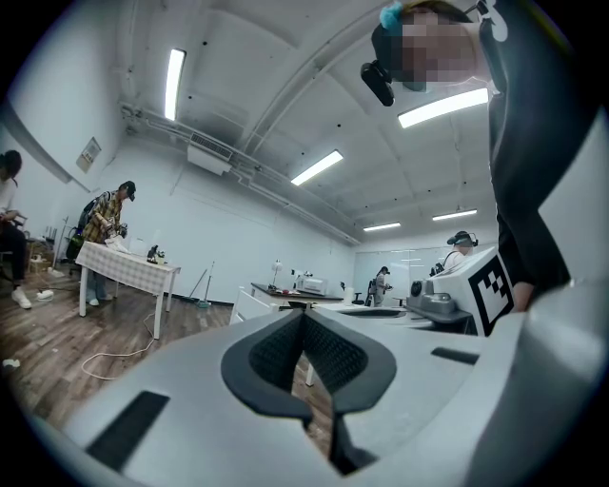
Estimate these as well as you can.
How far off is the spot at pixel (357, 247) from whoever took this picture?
From the lens, the spot at pixel (357, 247) is about 6.090 meters away.

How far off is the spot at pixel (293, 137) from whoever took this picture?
From the lens, the spot at pixel (293, 137) is about 2.703 meters away.

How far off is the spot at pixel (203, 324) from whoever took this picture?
From the lens, the spot at pixel (203, 324) is about 1.689 meters away.

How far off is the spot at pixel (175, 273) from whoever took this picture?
From the lens, the spot at pixel (175, 273) is about 1.785 meters away.

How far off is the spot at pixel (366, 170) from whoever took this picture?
From the lens, the spot at pixel (366, 170) is about 3.308 meters away.

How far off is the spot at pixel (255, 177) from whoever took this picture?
From the lens, the spot at pixel (255, 177) is about 3.561 meters away.

